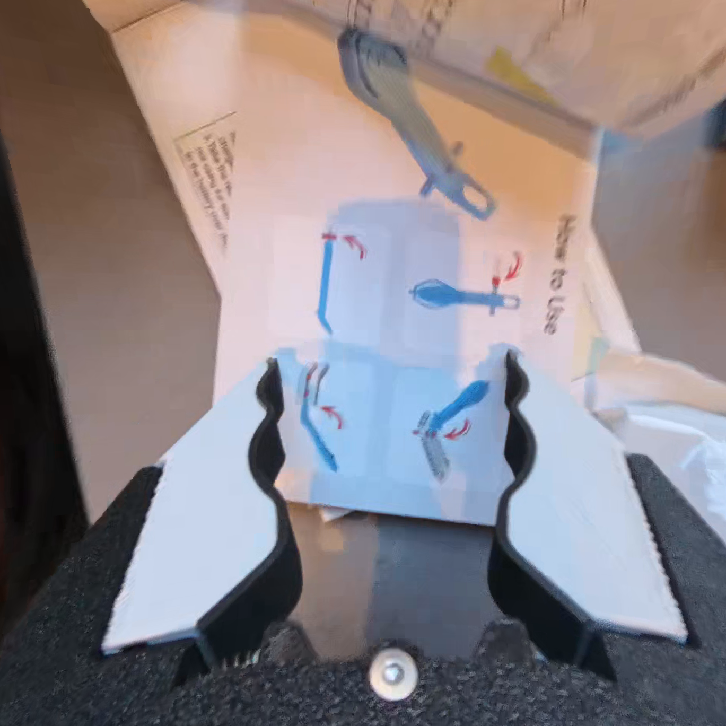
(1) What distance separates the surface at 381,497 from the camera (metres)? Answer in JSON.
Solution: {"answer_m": 0.154}
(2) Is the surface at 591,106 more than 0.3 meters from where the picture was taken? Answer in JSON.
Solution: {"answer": false}
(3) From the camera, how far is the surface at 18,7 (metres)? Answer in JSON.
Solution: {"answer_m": 0.190}
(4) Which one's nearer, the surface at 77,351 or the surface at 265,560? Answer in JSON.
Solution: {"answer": "surface at 265,560"}
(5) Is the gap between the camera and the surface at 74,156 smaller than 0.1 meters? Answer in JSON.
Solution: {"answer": false}
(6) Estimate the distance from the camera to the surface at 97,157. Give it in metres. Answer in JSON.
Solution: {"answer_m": 0.182}
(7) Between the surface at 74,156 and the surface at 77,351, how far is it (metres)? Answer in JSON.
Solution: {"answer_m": 0.075}
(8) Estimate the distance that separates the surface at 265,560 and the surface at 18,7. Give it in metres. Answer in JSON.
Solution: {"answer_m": 0.235}
